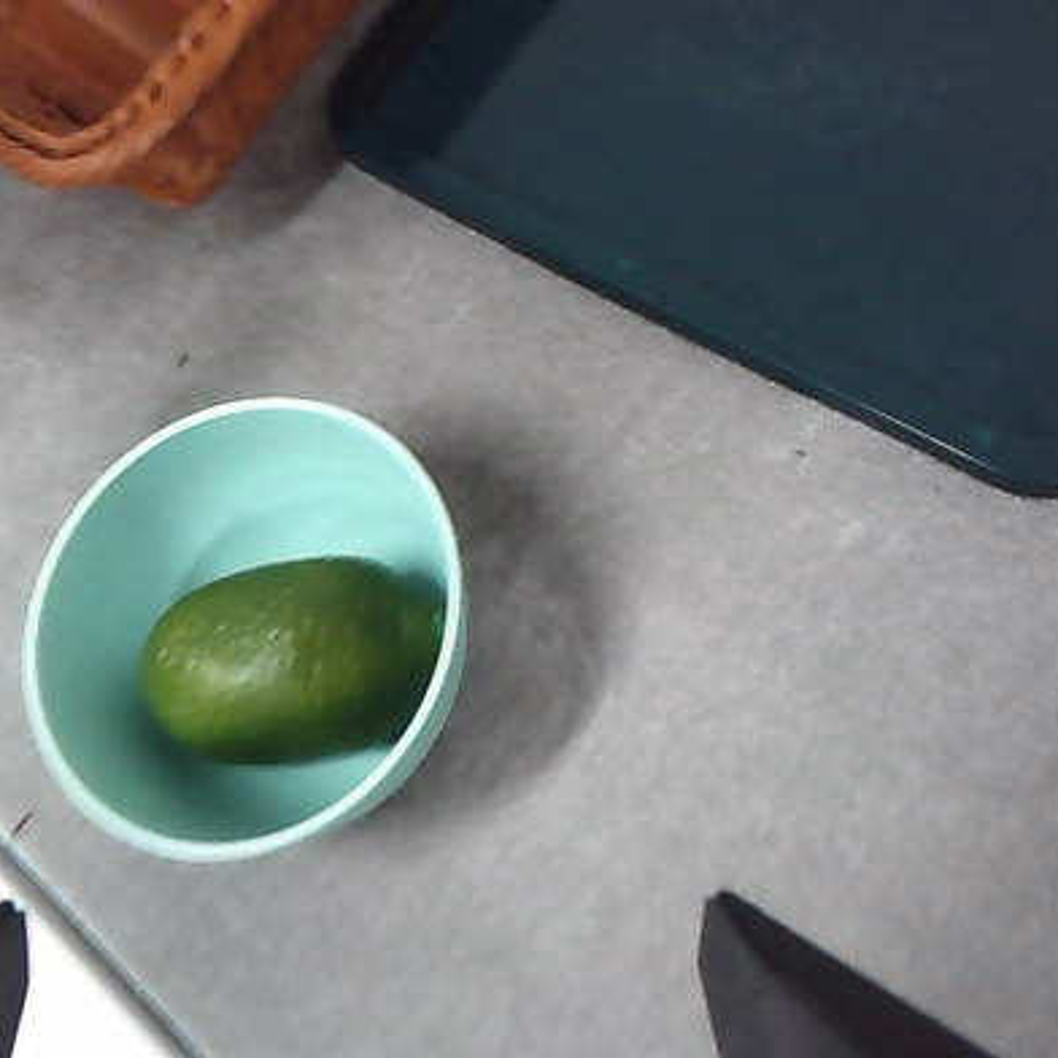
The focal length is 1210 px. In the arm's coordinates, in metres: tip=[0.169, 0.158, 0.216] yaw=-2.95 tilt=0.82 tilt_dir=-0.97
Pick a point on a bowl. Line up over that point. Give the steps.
Bowl: at (211, 497)
Spot straight below the gripper: (679, 1041)
Error right in the picture: about -0.113 m
Error up in the picture: about 0.148 m
Picture right, in the arm's axes = (cos(yaw), sin(yaw)) = (cos(-2.95), sin(-2.95)) = (-0.982, -0.190)
Picture up, in the arm's axes = (-sin(yaw), cos(yaw)) = (0.190, -0.982)
Move = error right * picture right + error up * picture up = -0.113 * (-0.982, -0.190) + 0.148 * (0.190, -0.982) = (0.139, -0.124) m
Target = tip + move = (0.169, 0.158) + (0.139, -0.124) = (0.308, 0.034) m
Length of the move = sqrt(0.139^2 + (-0.124)^2) = 0.186 m
Already lined up (within 0.02 m)? 0.186 >= 0.02, so no
